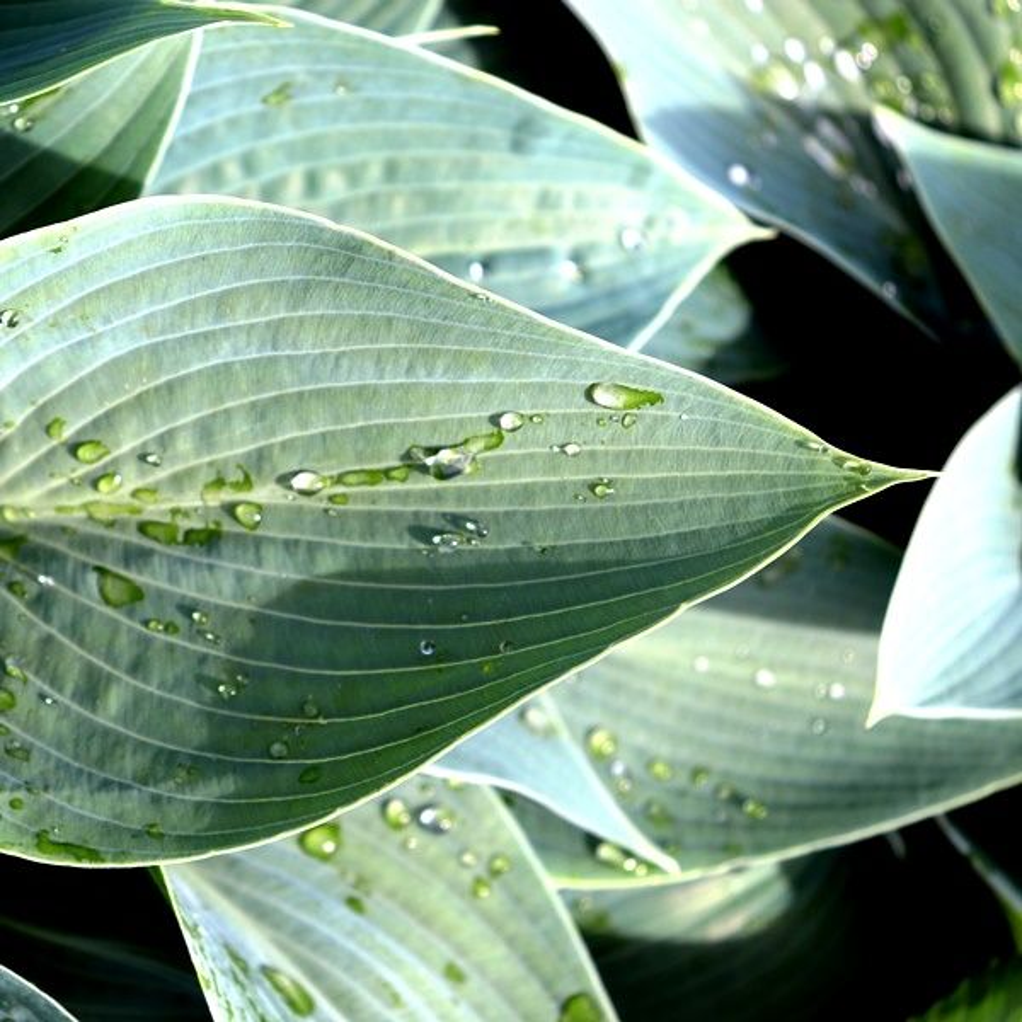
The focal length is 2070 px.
The camera's distance to the hosta leaf @ x=452, y=172 is greater than its distance to the small water bead @ x=622, y=396 by 10.1 cm.
The point at x=765, y=11 appears at a camera distance of 45.7 cm.
Looking through the camera, the point at x=769, y=358 is about 46.5 cm away.
In camera coordinates, the point at x=988, y=435 has a depth of 41.4 cm.
